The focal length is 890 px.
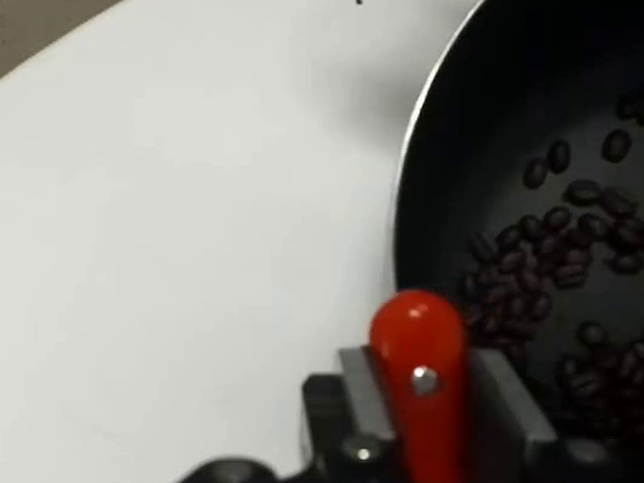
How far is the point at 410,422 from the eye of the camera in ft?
0.519

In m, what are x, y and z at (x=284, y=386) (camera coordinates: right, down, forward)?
(-0.015, 0.057, 0.347)

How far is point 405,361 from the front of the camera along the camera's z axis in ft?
0.532

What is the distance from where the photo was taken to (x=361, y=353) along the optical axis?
0.166m

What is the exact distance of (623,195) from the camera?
351mm

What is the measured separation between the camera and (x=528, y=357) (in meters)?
0.337

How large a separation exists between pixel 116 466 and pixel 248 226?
0.360 feet

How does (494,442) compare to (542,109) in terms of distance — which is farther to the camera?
(542,109)

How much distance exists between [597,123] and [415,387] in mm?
231

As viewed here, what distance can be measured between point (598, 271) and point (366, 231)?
0.088 meters

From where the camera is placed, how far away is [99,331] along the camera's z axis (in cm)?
35.7

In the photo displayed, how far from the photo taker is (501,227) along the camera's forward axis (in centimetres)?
35.1

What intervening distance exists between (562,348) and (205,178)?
0.511ft

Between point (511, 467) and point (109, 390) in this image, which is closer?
point (511, 467)

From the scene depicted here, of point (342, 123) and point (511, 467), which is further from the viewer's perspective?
point (342, 123)

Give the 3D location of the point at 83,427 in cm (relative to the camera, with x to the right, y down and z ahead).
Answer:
(-9.5, 7.4, 34.8)

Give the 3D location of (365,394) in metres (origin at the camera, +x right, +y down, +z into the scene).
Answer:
(0.007, 0.026, 0.149)

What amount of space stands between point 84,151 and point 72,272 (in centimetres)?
5.2

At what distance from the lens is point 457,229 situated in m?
0.347

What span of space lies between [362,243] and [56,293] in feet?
0.418

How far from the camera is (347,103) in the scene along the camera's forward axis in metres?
0.374
